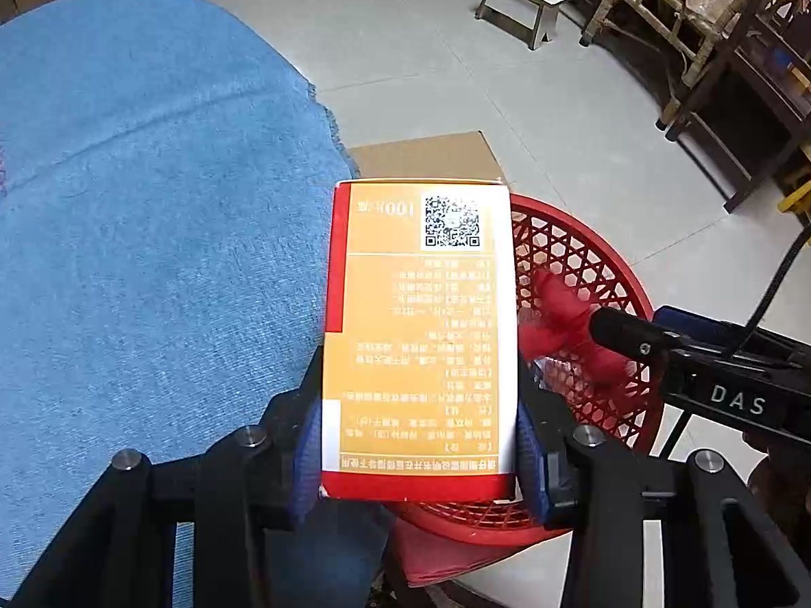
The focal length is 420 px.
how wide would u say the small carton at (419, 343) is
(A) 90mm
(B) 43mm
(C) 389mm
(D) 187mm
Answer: (B) 43mm
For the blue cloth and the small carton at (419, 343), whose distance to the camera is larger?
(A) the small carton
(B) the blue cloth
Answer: (B) the blue cloth
